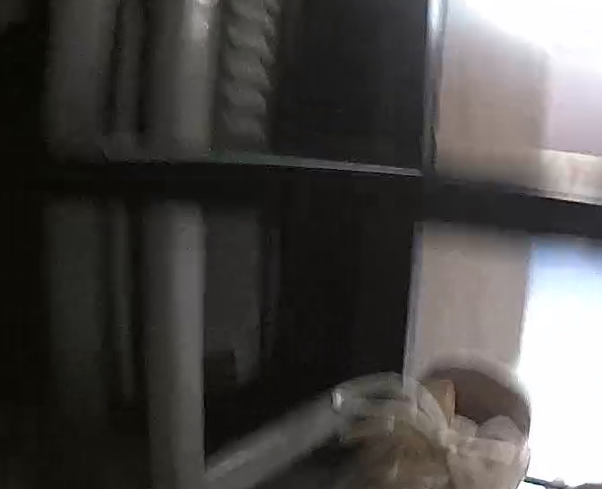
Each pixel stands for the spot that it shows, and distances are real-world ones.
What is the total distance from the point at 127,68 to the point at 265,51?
130 millimetres

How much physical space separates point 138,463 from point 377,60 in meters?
0.297

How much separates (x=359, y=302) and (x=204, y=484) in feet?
0.569

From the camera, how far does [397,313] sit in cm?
46.9

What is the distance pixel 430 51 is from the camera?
0.450 metres

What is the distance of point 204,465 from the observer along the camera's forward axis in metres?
0.384

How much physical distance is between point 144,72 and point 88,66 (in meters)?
0.137

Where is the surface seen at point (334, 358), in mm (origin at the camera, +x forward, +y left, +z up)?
(486, -25, -83)

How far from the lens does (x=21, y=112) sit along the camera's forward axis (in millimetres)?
188

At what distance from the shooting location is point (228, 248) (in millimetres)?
430

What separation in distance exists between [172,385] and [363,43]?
25.6 centimetres

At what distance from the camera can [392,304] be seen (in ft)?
1.543

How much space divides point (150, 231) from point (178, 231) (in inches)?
0.59

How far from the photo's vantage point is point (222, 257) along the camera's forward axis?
16.72 inches

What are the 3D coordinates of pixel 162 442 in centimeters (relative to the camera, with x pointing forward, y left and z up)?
(35.2, 7.8, -10.7)

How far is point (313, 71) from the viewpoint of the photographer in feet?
1.485

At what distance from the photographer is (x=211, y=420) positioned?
417 millimetres

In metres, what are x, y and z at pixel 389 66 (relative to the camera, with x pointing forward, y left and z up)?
(0.441, -0.057, 0.122)
